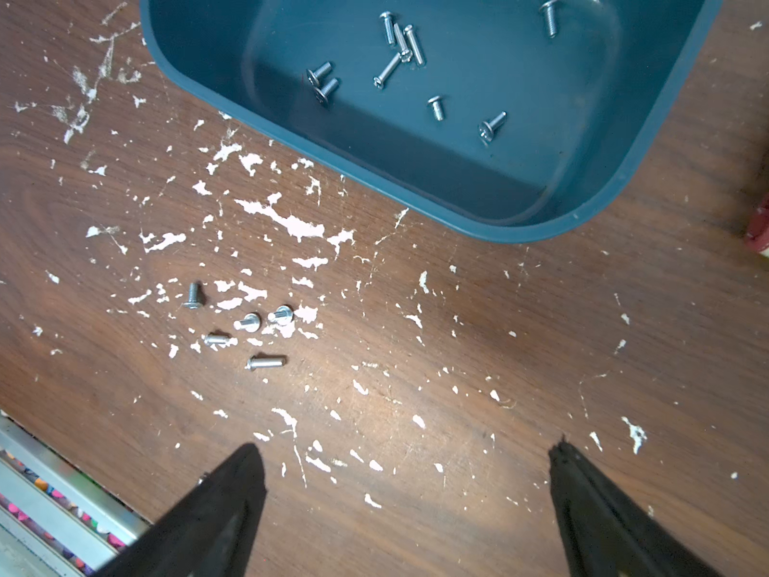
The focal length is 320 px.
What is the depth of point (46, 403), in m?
0.246
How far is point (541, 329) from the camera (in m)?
0.186
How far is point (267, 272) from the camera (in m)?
0.217
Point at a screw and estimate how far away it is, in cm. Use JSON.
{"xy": [395, 61], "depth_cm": 20.1}
